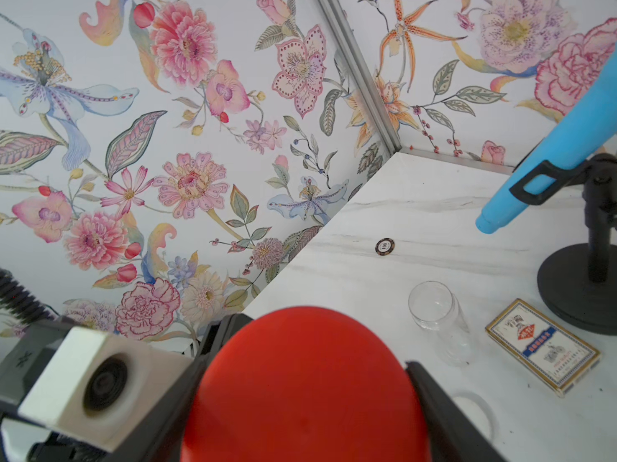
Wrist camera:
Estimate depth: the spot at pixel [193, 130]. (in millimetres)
592 millimetres

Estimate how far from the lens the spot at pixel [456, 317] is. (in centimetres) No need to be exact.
33 centimetres

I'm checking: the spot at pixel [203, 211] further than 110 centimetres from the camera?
nope

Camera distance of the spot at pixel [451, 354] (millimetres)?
383 millimetres

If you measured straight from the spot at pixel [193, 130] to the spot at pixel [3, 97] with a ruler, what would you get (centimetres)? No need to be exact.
30 centimetres

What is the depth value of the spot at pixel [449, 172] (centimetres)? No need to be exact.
61 centimetres

